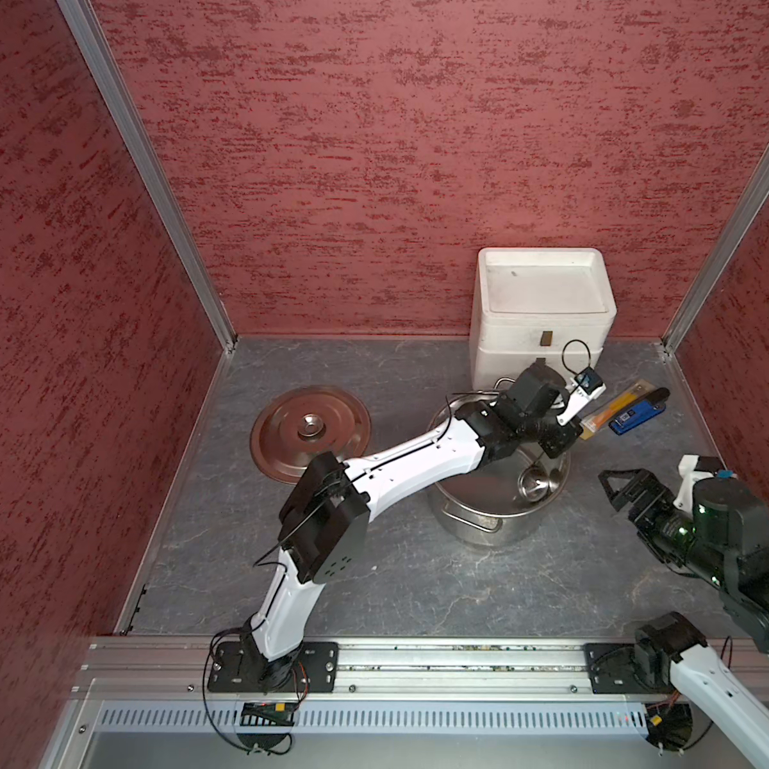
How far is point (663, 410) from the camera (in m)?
1.09
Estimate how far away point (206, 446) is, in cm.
103.2
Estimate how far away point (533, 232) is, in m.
1.02
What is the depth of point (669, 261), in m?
1.09
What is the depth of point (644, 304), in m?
1.19
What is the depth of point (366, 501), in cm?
49.7
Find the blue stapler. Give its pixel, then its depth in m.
(654, 402), 1.062 m
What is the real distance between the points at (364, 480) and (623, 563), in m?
0.60
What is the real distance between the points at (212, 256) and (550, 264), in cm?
77.9
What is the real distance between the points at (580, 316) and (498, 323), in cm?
16.6
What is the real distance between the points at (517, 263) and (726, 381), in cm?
54.7
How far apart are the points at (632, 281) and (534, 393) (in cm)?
67.6
